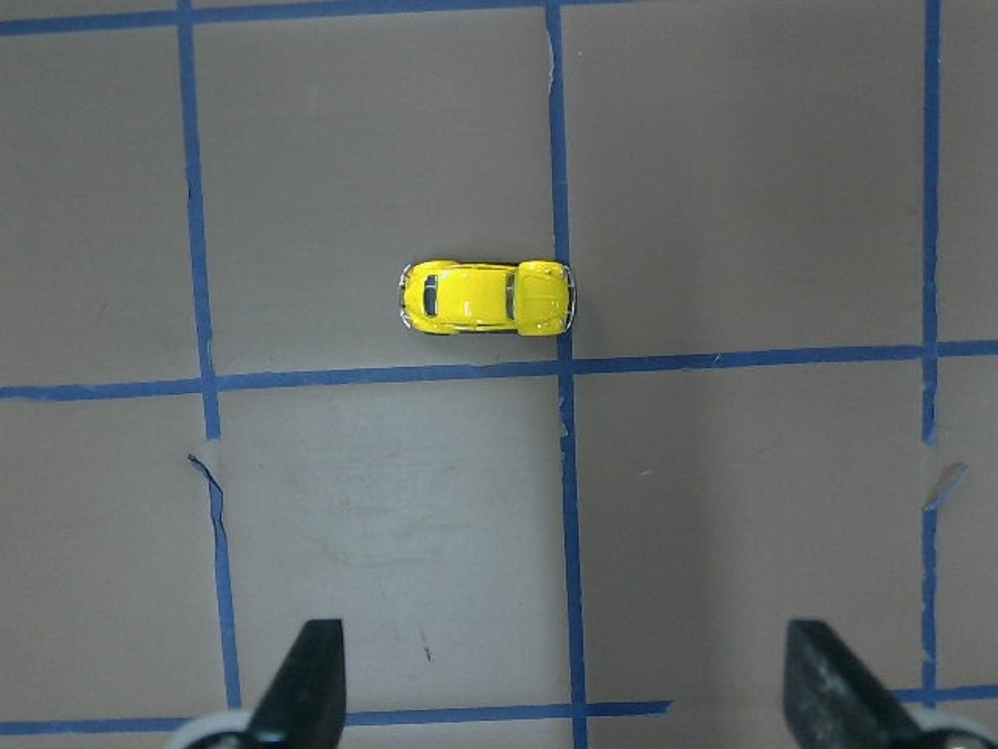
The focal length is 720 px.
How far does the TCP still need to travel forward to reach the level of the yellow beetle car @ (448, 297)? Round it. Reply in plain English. In the gripper's forward direction, the gap from the tips to the yellow beetle car @ (448, 297) measures 11 inches.
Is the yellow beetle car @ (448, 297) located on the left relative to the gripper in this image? Yes.
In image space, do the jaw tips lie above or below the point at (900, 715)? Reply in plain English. The jaw tips appear above the point at (900, 715) in the image.
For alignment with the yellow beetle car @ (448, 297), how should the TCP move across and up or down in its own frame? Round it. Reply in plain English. Aligning the claw with the yellow beetle car @ (448, 297) in the gripper's own frame takes 2 inches to the left and 3 inches up.
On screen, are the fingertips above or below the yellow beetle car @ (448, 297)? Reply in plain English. In the picture, the fingertips are below the yellow beetle car @ (448, 297).
